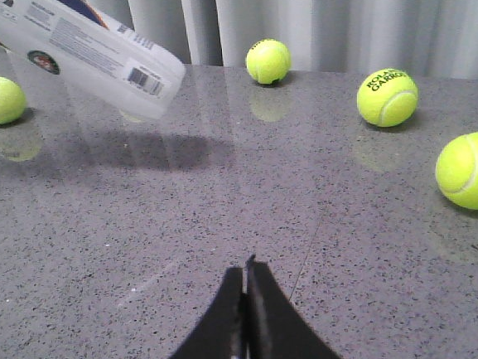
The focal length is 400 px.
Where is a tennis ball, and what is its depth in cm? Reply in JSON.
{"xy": [387, 95], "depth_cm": 43.7}
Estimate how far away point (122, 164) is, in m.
0.468
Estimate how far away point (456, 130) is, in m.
0.453
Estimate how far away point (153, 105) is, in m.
0.375
